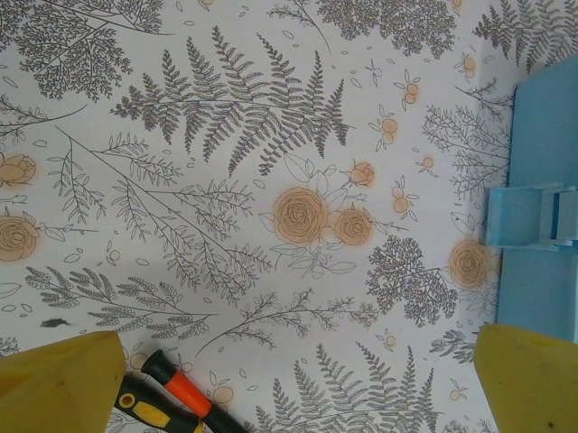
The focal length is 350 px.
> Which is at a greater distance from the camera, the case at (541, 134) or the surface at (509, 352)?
the case at (541, 134)
